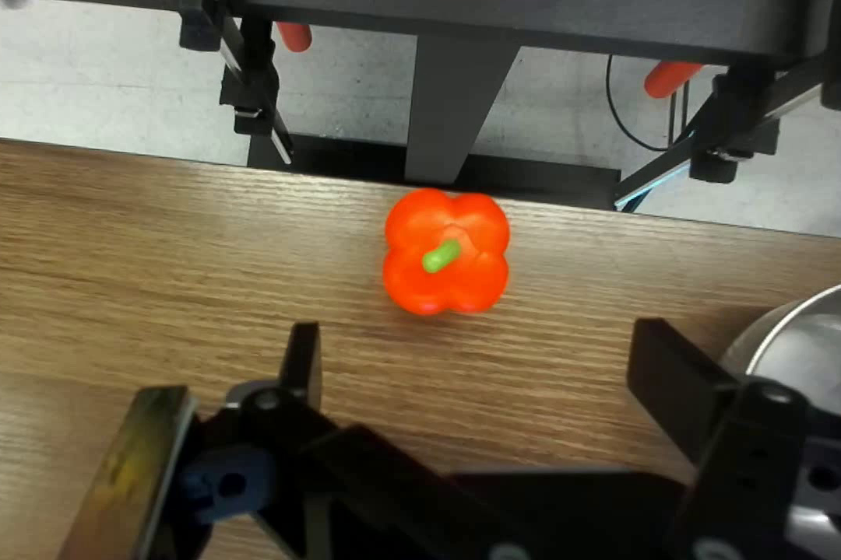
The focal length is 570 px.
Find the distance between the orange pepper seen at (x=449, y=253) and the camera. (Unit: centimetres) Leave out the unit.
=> 19.1
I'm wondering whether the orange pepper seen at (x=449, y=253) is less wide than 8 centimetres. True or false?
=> true
